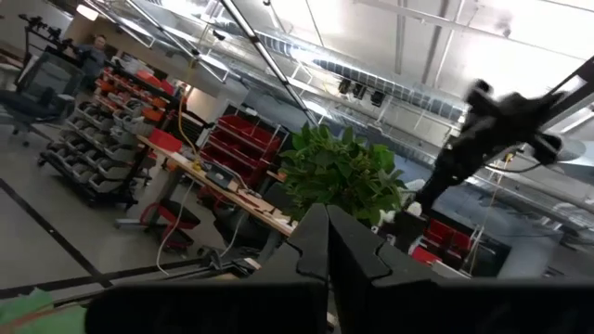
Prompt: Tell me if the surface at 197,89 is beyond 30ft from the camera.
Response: No.

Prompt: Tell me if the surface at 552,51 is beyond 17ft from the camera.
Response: No.

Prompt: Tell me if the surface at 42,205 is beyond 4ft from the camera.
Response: Yes.

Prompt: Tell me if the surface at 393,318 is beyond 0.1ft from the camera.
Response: Yes.

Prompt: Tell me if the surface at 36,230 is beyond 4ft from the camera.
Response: Yes.

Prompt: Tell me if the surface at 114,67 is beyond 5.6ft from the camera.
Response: Yes.

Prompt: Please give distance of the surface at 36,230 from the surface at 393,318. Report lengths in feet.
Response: 9.3ft.

